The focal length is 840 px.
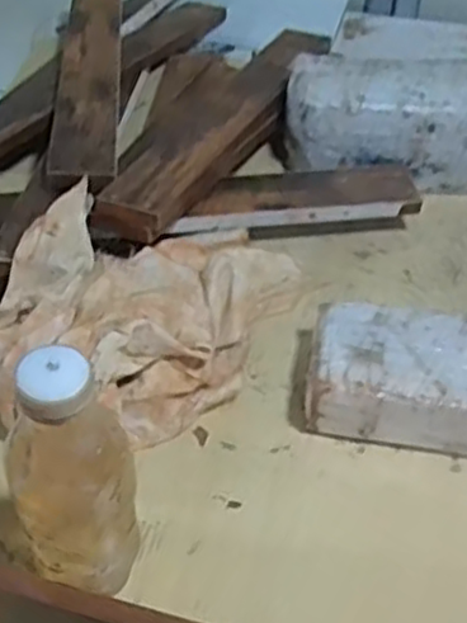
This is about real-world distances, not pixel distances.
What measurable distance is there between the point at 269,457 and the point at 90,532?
0.197 meters

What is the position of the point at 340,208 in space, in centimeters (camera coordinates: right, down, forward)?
(10.2, -9.7, 81.6)

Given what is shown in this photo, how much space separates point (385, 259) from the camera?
829mm

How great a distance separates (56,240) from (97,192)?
69 mm

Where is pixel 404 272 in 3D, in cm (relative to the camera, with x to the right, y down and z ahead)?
(16.4, -3.7, 81.8)

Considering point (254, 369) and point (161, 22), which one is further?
point (161, 22)

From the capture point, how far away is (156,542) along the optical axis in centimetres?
59.6

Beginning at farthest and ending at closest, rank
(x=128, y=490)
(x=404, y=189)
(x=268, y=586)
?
(x=404, y=189)
(x=268, y=586)
(x=128, y=490)

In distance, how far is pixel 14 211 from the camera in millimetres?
764

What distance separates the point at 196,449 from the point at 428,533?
0.189m

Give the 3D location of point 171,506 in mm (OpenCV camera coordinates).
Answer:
(-46, 147, 620)

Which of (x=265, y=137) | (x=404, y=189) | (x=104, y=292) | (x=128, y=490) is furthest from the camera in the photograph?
(x=265, y=137)

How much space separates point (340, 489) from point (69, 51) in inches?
23.33

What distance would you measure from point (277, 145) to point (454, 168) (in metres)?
0.197

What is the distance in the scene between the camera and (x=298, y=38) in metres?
1.042

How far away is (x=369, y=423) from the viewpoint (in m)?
0.642

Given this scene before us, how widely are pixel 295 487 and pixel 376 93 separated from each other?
0.419 meters

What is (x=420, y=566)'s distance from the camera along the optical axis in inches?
22.51

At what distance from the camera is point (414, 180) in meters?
0.881

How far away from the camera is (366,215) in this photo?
2.701 feet

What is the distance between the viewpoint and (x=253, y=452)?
66.0 centimetres

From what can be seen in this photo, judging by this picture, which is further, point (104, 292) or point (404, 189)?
point (404, 189)
